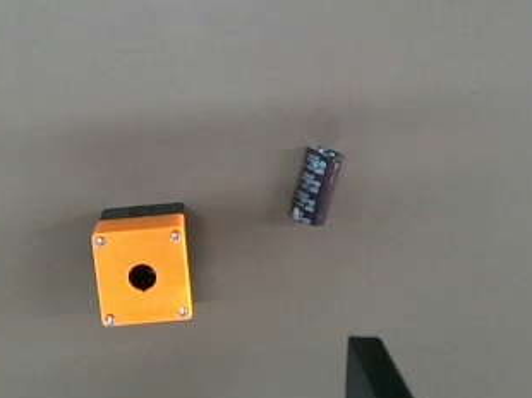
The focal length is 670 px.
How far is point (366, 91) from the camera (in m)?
0.561
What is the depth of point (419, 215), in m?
0.583
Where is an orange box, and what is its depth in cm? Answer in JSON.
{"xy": [138, 244], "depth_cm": 51.5}
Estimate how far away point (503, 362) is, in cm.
61.1
